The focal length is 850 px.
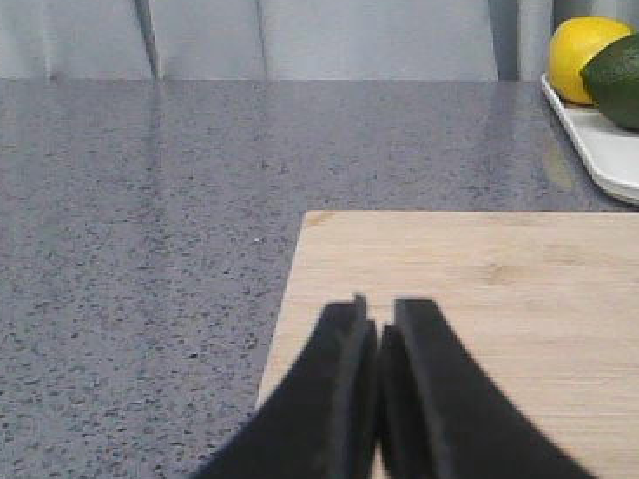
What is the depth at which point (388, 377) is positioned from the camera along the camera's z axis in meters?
0.115

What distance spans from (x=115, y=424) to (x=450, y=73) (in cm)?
48.4

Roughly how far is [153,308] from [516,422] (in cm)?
27.8

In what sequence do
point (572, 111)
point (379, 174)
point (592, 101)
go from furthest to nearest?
point (572, 111) → point (592, 101) → point (379, 174)

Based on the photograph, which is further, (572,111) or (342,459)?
(572,111)

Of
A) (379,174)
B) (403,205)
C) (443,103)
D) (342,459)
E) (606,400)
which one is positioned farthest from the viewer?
(443,103)

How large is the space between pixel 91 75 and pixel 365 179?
32.6cm

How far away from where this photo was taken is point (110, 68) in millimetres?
699

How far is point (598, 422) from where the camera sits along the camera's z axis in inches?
9.70

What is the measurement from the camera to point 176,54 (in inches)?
27.17

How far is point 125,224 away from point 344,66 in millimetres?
318

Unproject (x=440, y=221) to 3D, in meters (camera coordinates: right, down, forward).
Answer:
(0.054, -0.008, 0.376)

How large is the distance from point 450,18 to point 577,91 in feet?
0.460

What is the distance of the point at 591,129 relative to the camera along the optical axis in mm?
547

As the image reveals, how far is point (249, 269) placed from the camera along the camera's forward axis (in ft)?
1.236

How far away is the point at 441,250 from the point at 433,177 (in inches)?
5.29

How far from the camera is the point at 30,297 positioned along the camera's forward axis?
0.362 metres

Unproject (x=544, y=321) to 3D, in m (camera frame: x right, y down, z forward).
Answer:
(0.078, 0.029, 0.295)

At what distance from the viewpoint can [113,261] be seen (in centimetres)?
39.1

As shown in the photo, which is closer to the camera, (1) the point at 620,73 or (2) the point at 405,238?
(2) the point at 405,238

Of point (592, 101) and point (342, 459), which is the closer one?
point (342, 459)

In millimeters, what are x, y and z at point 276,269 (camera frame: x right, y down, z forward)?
(-18, 13, 376)

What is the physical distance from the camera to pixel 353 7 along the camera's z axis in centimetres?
67.2
